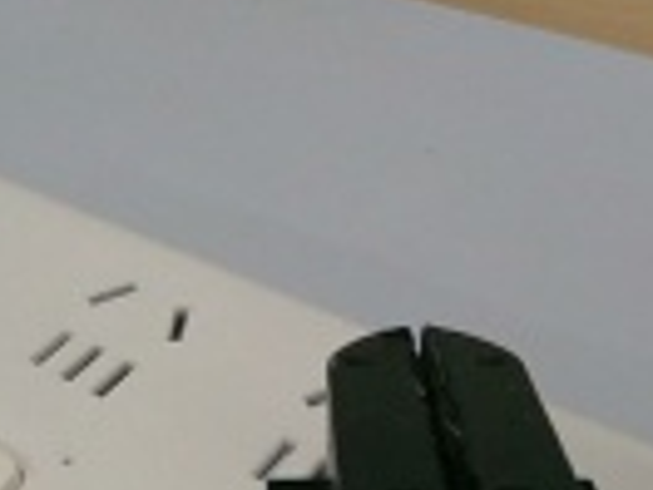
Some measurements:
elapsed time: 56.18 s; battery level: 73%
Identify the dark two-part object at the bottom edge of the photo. It looks like the pair of fingers of a gripper.
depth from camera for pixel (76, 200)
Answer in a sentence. That's 241mm.
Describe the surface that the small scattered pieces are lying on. A plain, off-white flat surface.
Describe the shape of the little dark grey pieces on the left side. They are short, straight and narrow, like little bars.
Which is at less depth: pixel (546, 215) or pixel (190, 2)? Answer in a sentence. Pixel (546, 215) is nearer.
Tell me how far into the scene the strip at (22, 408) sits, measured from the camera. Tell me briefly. About 150mm from the camera.
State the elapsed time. 56.18 s
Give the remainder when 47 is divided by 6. 5
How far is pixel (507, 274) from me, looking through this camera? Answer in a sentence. I'd estimate 214mm.
